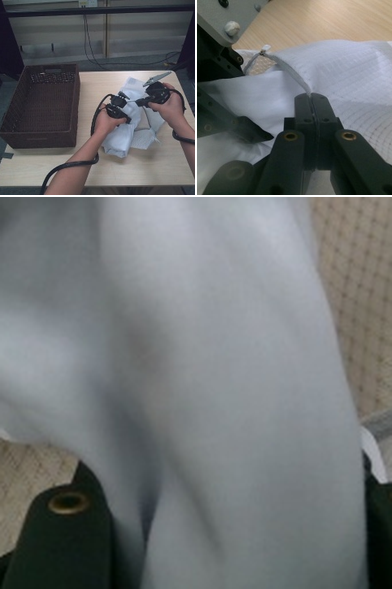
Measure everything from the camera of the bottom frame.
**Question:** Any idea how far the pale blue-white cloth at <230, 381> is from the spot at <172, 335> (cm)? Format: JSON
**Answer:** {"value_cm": 0.9}

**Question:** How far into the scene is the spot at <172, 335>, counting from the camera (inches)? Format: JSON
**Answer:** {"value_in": 2.4}

